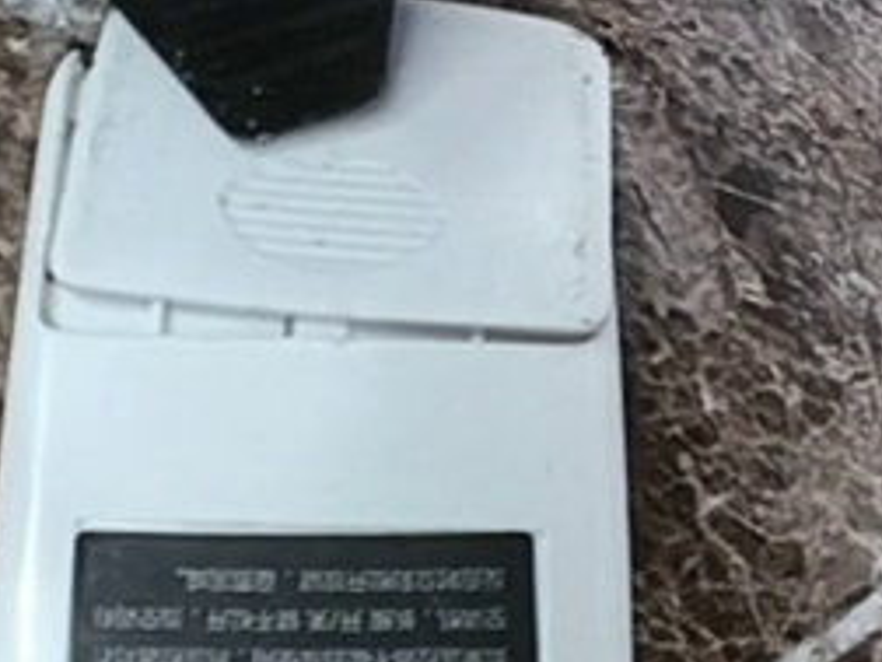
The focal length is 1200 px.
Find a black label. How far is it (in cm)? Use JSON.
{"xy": [208, 639], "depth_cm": 9.0}
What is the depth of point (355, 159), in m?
0.104
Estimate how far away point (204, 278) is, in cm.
10.0
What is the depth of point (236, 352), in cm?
9.9
